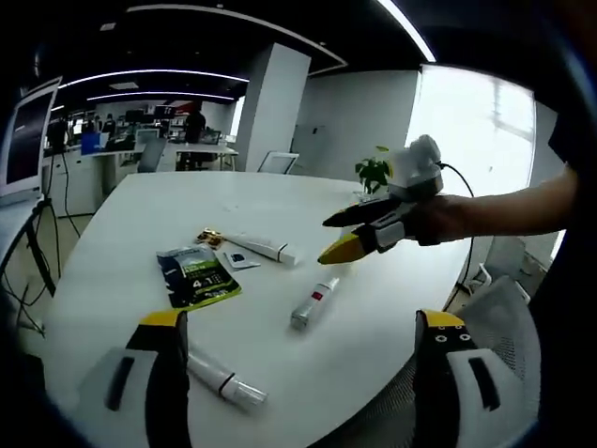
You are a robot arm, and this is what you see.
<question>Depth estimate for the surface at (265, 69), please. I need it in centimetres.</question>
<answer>Roughly 228.6 cm.</answer>
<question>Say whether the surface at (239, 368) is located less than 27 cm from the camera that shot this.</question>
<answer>Yes.</answer>
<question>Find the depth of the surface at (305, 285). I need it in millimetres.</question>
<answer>Roughly 348 mm.</answer>
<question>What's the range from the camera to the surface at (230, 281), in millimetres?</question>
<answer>Roughly 310 mm.</answer>
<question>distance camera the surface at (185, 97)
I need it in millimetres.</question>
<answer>Roughly 4538 mm.</answer>
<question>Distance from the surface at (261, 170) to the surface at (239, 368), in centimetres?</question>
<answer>Roughly 129.3 cm.</answer>
